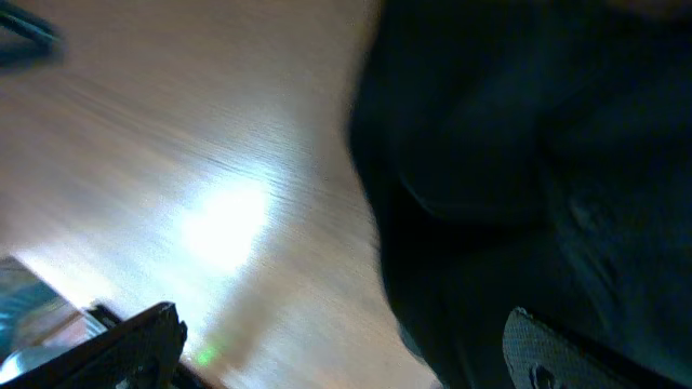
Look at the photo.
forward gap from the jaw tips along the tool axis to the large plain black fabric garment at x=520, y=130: 11.6 cm.
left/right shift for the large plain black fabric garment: 9.6 cm to the right.
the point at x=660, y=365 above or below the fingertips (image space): Below.
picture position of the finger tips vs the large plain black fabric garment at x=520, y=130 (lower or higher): Lower.
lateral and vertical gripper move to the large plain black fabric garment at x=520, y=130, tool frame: 9.6 cm to the right; 2.4 cm up.
